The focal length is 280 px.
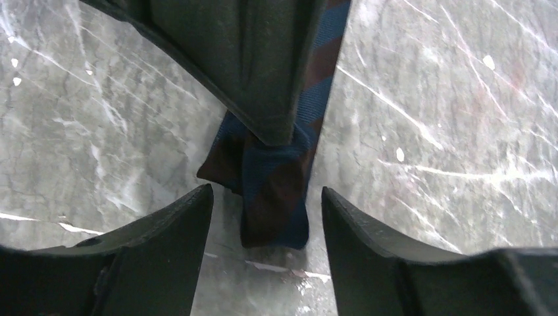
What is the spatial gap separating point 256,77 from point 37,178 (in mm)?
130

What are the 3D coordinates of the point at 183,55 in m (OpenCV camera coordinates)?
(-0.033, -0.036, 0.098)

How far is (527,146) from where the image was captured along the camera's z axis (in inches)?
8.14

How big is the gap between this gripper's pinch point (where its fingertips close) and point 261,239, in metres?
0.025

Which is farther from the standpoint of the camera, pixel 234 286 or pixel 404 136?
pixel 404 136

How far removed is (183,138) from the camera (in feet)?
0.536

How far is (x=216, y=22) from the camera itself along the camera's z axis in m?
0.098

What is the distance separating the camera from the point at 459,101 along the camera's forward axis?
20.1cm

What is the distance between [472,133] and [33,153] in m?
0.273

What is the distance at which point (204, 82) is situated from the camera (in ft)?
0.354

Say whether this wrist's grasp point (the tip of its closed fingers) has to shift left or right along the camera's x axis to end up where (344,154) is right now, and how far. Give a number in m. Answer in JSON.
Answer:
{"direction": "right", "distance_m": 0.048}

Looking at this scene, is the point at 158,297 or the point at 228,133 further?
the point at 228,133

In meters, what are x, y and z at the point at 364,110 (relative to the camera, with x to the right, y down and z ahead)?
(0.057, -0.032, 0.187)

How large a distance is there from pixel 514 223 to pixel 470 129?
72mm

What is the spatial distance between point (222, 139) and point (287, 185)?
0.043 metres

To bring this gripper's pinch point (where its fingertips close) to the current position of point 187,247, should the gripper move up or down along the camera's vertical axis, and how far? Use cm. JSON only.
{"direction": "down", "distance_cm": 1.7}

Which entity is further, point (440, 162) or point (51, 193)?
point (440, 162)

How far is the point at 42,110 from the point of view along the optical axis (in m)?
0.152

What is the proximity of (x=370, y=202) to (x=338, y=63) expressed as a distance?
93 millimetres

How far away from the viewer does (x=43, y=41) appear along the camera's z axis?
0.157 m

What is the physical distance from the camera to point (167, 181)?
15.9 centimetres

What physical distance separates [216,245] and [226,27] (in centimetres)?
11.3

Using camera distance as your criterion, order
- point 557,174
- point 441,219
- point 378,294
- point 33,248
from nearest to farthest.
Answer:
point 378,294
point 33,248
point 441,219
point 557,174

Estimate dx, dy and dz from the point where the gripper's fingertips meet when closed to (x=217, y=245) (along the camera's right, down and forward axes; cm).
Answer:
(-2.8, 3.1, 1.0)

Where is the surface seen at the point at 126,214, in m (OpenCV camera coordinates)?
(-0.082, 0.030, 0.153)

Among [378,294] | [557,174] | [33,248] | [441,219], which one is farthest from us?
[557,174]

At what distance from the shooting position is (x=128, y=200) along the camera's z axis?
15.4 centimetres
